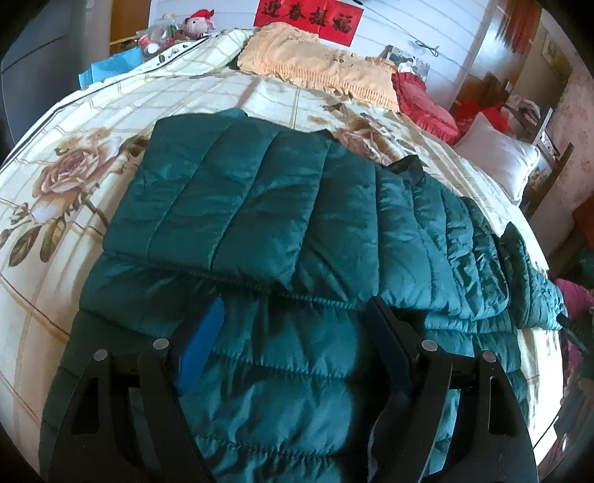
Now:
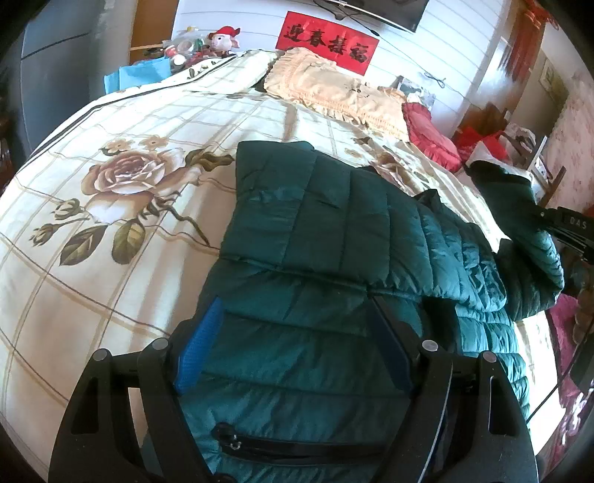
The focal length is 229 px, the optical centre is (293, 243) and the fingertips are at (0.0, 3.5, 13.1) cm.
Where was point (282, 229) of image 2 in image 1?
[154, 215]
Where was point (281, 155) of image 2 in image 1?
[187, 126]
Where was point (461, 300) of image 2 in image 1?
[433, 308]
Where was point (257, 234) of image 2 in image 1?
[129, 225]
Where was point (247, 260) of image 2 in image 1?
[120, 255]
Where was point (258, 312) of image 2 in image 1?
[116, 314]
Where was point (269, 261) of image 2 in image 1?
[137, 256]
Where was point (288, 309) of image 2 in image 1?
[144, 313]
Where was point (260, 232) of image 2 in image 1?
[132, 222]
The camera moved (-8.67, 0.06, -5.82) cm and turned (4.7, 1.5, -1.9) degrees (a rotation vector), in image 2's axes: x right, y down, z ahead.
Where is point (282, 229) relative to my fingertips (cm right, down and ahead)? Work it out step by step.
Same point in image 1: (154, 215)
Lens distortion: too large to triangulate
Depth ≈ 19.0 cm
Right of the camera = (x - centre x) · depth / focal length = (282 - 293) · 19.0 / 229 = -0.9 cm
Down from the camera = (y - centre y) · depth / focal length = (229 - 243) · 19.0 / 229 = -1.2 cm
Offset = (right, down, depth) - fingertips = (-0.9, -1.2, 19.0) - (0.0, 3.5, 13.1) = (-0.9, -4.7, 5.9) cm
Would closing now pinch that exact spot? no
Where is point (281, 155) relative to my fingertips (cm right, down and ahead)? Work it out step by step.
Same point in image 1: (187, 126)
Lens distortion: too large to triangulate
Depth ≈ 24.2 cm
Right of the camera ≈ -1.3 cm
Down from the camera ≈ -9.8 cm
Offset = (right, down, depth) - fingertips = (-1.3, -9.8, 24.2) - (0.0, 3.5, 13.1) = (-1.3, -13.3, 11.1) cm
Would closing now pinch that exact spot? no
